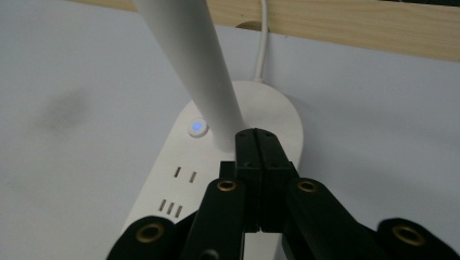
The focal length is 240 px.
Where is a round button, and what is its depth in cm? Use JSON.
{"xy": [199, 127], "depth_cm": 17.6}
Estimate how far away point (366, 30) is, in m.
0.242
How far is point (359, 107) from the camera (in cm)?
19.1
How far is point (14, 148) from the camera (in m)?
0.250
